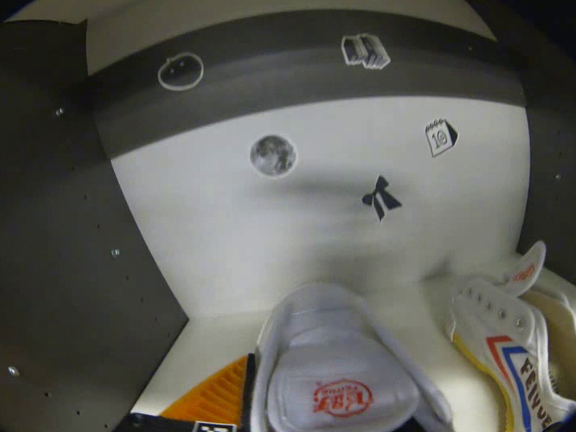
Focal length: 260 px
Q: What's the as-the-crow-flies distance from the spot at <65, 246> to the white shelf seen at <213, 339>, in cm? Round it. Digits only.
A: 19
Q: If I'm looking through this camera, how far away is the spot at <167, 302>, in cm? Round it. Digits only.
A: 26
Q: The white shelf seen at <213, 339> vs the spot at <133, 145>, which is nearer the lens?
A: spot at <133, 145>
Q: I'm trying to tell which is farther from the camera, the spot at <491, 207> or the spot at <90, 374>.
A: spot at <491, 207>
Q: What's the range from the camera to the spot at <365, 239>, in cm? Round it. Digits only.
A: 25
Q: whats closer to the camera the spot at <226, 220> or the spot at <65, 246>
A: spot at <65, 246>
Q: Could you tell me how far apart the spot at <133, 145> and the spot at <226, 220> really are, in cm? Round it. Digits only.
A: 12
